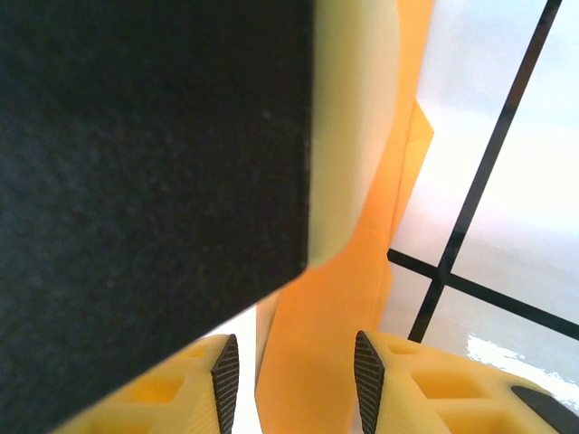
TCP centering move for the thin orange paper sheet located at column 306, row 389 (inches) = right 0, down 1
depth to the thin orange paper sheet (inches) = 4
